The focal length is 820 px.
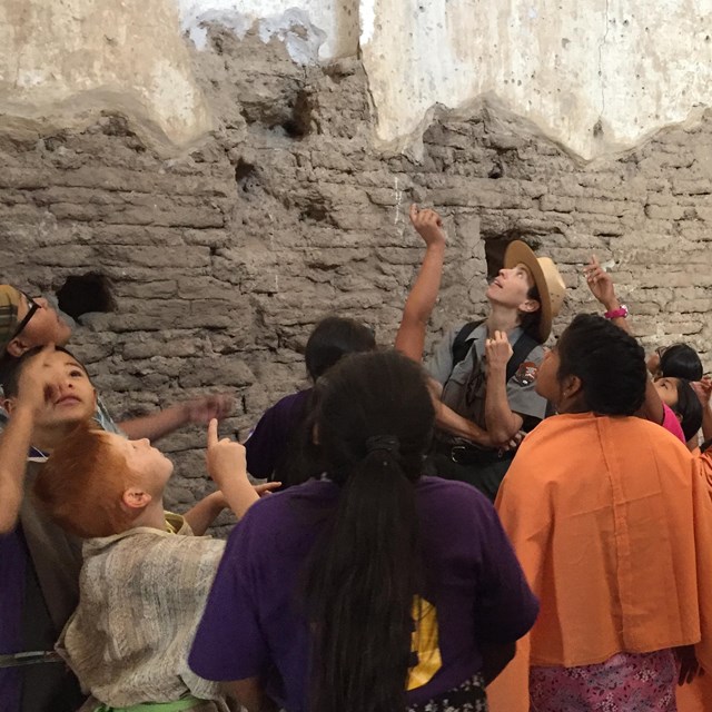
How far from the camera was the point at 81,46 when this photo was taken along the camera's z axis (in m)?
3.17

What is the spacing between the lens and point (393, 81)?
12.8ft

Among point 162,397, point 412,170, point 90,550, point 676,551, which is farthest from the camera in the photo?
point 412,170

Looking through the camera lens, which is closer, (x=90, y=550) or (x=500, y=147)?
(x=90, y=550)

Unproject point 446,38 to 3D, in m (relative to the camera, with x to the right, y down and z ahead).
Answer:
(0.45, -1.56, 4.04)

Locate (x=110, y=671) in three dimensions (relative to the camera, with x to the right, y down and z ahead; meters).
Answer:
(-0.50, 0.65, 1.69)

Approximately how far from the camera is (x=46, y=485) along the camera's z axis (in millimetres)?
1724

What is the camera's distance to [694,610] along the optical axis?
2078 mm

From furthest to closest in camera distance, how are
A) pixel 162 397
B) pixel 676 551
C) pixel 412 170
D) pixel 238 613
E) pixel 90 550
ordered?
pixel 412 170, pixel 162 397, pixel 676 551, pixel 90 550, pixel 238 613

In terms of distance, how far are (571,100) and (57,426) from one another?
3.38 meters

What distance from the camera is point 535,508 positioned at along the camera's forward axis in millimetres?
2025

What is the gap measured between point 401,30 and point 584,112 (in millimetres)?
1185

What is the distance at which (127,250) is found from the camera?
3.23 m

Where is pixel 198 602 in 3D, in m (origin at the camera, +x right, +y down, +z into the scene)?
(-0.32, 0.49, 1.65)

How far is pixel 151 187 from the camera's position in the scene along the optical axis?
10.7 ft

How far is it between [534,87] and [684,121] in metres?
1.06

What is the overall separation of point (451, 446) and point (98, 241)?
5.12 feet

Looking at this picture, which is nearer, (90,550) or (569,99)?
(90,550)

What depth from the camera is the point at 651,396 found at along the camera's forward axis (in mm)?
2549

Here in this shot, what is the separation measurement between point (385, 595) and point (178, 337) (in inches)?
89.4

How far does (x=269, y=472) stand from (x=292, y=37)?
208 centimetres

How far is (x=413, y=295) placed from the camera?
10.8ft

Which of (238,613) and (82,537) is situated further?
(82,537)
